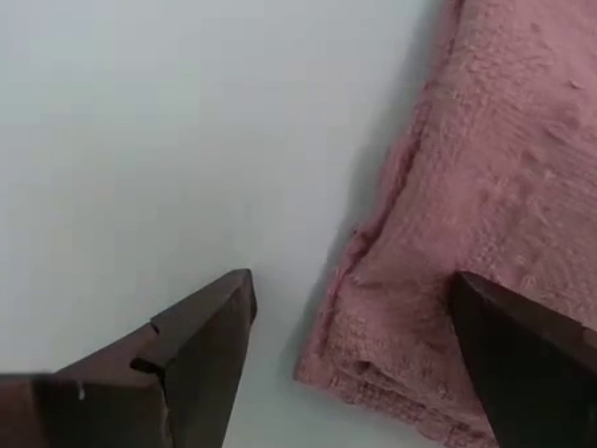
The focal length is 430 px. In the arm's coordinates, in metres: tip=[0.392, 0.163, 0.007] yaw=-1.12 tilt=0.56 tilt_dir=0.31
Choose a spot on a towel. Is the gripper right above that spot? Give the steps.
Towel: pixel (555, 181)
Going straight down, the gripper lands at: (354, 288)
Offset right in the image ≈ 0.051 m
Offset up in the image ≈ 0.027 m
Image right, in the arm's axes = (cos(yaw), sin(yaw)) = (cos(-1.12), sin(-1.12)) = (0.436, -0.900)
Image up, in the arm's axes = (-sin(yaw), cos(yaw)) = (0.900, 0.436)
Move = offset right × image right + offset up × image up = 0.051 × (0.436, -0.900) + 0.027 × (0.900, 0.436) = (0.047, -0.034) m
Target = tip + move = (0.392, 0.163) + (0.047, -0.034) = (0.439, 0.129) m
Length of the move = √(0.047² + (-0.034)²) = 0.058 m
Lined up (within 0.02 m)? 0.058 ≥ 0.02, so no
